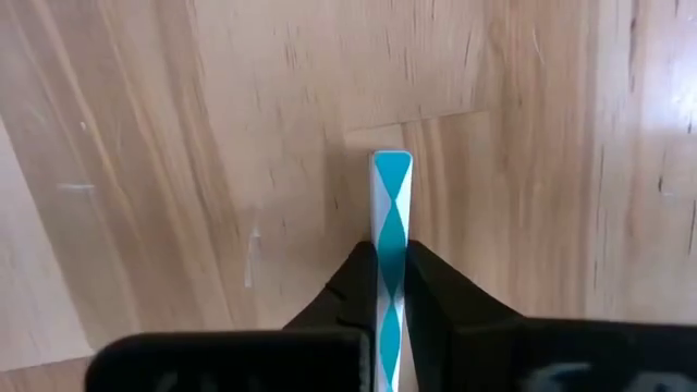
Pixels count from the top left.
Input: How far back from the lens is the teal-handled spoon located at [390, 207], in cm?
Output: 9.5
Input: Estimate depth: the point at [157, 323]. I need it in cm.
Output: 10.6
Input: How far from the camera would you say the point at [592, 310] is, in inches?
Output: 4.8
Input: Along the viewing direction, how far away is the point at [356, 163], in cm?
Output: 10.1
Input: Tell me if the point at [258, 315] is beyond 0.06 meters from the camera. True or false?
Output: True.
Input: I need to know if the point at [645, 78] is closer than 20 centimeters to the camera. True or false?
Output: True.
